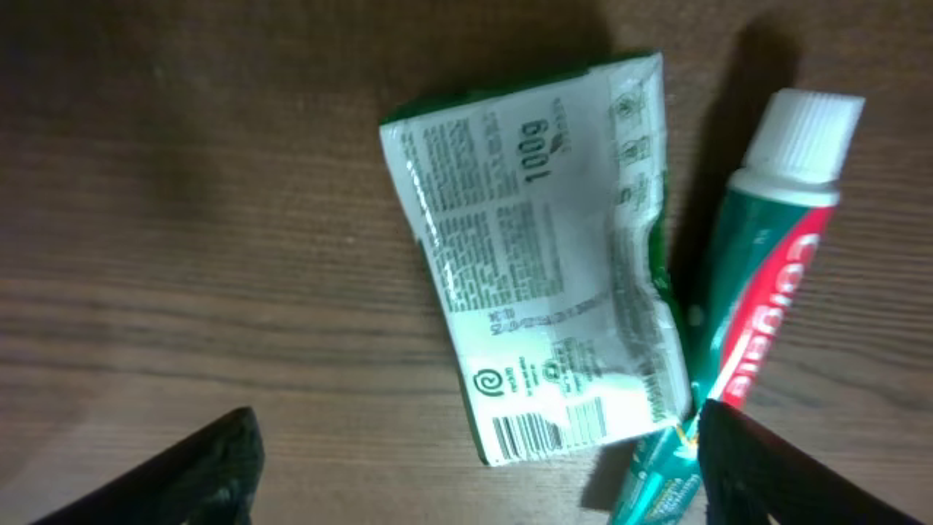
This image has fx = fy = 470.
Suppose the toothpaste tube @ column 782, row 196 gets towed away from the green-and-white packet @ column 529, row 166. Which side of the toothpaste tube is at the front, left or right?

right

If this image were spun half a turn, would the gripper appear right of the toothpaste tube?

yes

